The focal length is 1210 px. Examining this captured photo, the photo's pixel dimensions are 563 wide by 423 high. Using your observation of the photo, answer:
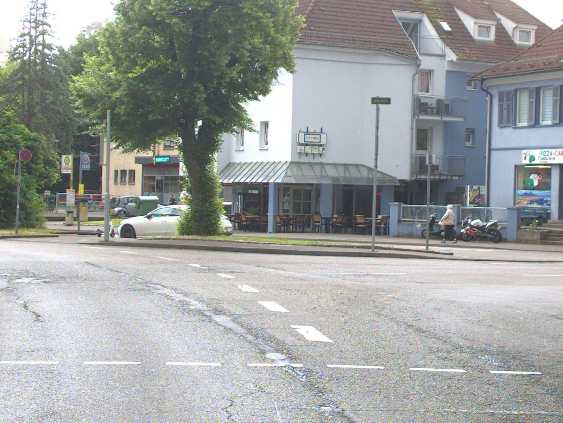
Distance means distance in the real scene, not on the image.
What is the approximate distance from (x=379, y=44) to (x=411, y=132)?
4.44 metres

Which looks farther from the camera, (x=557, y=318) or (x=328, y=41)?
(x=328, y=41)

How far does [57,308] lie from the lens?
15.3 metres

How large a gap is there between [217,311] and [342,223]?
139 feet

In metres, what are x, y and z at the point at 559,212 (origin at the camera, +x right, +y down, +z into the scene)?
(11.78, 0.04, 51.14)

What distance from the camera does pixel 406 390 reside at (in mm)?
9412

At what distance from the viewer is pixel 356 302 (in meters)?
17.4

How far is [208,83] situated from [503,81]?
2192 cm

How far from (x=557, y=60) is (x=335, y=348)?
41975mm

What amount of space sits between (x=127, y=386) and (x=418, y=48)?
50.8 meters

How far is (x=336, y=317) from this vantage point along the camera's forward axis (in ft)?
49.7

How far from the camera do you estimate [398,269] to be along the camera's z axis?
87.0 feet

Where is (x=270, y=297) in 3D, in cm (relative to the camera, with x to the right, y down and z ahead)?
(-16, 125, 1769)

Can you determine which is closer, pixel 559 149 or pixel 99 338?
pixel 99 338

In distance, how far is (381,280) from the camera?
896 inches

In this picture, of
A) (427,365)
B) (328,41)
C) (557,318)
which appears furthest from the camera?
(328,41)

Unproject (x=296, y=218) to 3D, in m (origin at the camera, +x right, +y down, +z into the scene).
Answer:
(0.73, 0.33, 57.82)

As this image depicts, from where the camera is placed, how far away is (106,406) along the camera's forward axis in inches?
332

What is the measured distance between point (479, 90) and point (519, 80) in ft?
24.8

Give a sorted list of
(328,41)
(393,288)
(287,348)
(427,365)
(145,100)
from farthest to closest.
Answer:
(328,41)
(145,100)
(393,288)
(287,348)
(427,365)

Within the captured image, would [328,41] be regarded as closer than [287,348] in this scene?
No

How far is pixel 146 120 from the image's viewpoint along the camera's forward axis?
3891 cm

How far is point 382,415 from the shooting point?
8.43 meters
